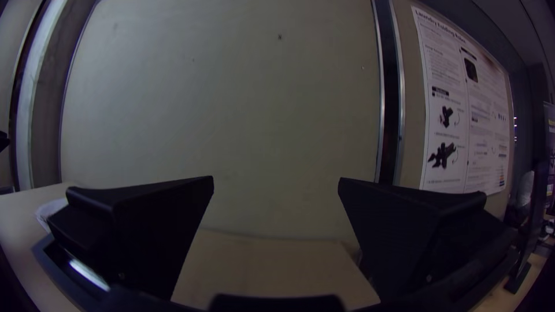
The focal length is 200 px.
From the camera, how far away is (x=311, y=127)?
614 mm

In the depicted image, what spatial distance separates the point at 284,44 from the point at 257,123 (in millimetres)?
286

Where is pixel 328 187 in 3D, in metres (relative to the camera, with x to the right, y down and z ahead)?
(0.165, 0.178, 0.603)

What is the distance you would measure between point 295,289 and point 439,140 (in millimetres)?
742

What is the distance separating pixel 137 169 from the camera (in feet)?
1.925

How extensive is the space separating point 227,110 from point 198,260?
1.468 ft

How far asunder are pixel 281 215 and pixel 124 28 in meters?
1.029

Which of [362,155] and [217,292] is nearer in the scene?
[217,292]

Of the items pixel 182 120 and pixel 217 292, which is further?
pixel 182 120

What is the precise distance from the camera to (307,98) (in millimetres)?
619

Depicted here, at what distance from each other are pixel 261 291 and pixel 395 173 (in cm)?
56.7

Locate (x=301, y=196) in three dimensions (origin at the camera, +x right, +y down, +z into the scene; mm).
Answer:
(78, 203, 599)

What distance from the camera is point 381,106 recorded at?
2.037ft

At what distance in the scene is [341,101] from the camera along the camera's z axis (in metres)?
0.622

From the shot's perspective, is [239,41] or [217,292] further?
[239,41]

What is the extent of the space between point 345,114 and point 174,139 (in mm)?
570

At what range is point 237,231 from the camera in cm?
58.3

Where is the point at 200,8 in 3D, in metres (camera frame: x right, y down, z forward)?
(-0.296, -0.483, 0.630)

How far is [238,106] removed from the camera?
61.1 centimetres

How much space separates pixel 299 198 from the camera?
0.598m

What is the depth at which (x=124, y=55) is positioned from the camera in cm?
60.9
